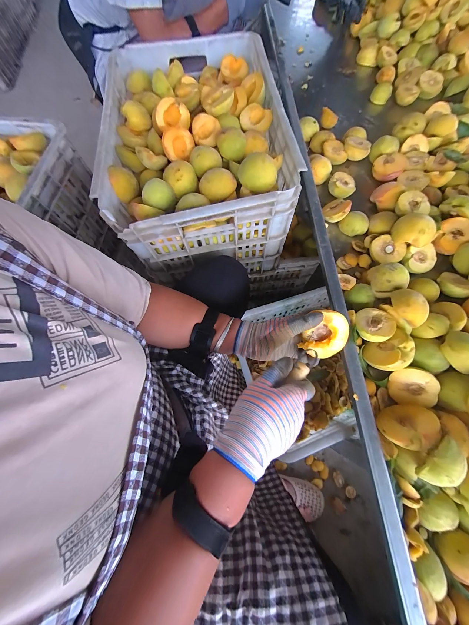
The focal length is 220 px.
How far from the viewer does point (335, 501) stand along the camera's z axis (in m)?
0.662

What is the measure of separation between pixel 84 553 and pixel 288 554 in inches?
11.70

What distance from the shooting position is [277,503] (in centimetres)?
39.2

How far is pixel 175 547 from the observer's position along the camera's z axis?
0.196 m

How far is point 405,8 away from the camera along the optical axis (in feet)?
2.218

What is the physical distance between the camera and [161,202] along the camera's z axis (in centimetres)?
38.2

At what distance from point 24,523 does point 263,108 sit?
2.175 feet

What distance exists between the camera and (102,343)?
207mm

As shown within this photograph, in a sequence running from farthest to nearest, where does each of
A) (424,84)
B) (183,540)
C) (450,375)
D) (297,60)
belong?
(297,60), (424,84), (450,375), (183,540)

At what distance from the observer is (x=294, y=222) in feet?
2.415

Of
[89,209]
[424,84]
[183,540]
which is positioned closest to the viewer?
[183,540]

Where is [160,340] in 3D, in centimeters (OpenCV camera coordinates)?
(-12.3, 4.7, 35.9)

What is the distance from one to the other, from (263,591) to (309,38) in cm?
144.9

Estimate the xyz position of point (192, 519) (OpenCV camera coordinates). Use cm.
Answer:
(-3.8, 19.0, 20.0)

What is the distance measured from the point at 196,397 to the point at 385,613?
2.527 ft

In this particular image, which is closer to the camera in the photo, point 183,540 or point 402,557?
point 183,540

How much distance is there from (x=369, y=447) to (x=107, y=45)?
1196 millimetres

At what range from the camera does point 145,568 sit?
18.3 cm

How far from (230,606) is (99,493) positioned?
0.883 feet

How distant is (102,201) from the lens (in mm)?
370

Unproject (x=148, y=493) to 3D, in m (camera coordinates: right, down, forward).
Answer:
(-0.099, 0.210, 0.251)

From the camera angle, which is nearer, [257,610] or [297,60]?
[257,610]

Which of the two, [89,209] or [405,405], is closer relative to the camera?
[405,405]
